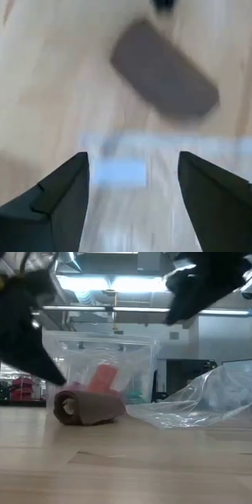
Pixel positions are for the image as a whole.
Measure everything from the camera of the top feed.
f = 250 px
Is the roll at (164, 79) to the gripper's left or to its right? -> right
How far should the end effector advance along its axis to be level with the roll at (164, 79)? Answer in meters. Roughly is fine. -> 0.17 m
